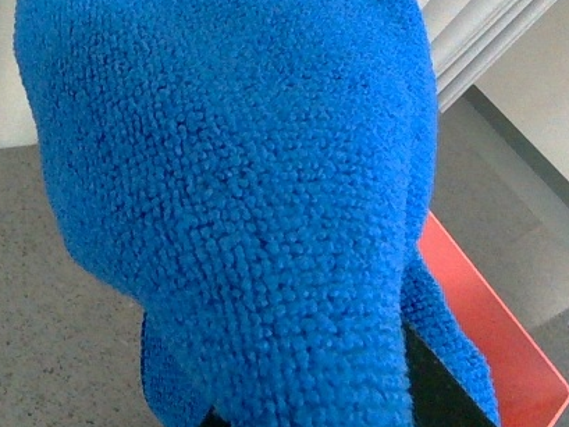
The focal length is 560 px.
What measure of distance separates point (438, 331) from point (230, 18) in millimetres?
71

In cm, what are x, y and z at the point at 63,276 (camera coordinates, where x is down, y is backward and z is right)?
(5.3, -46.4, -18.6)

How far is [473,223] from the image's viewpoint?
937 mm

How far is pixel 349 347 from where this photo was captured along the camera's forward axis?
6.5cm

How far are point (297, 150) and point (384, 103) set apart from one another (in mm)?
24

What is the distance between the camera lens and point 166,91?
0.086 metres

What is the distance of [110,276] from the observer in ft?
0.277

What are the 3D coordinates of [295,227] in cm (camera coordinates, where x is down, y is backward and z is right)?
(0.2, -7.2, 0.1)

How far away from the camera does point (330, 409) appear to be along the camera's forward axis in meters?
0.062

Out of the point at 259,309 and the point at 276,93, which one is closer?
the point at 259,309

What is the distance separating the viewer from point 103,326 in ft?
1.493

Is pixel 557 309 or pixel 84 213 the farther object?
pixel 557 309

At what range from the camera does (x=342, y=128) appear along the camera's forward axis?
84 millimetres

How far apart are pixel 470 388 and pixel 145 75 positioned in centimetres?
8.1

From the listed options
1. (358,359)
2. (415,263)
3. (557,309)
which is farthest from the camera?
(557,309)

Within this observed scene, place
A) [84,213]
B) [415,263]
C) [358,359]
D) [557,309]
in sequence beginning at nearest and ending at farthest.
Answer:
1. [358,359]
2. [84,213]
3. [415,263]
4. [557,309]

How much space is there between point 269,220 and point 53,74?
5.3 cm

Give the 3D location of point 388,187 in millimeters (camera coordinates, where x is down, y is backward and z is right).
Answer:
(-4, -83, 15)

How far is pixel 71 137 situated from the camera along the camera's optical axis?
91 millimetres

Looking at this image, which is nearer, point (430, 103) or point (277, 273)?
point (277, 273)

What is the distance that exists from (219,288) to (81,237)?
0.100ft

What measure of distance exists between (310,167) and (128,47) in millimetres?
41

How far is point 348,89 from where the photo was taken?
0.091 metres
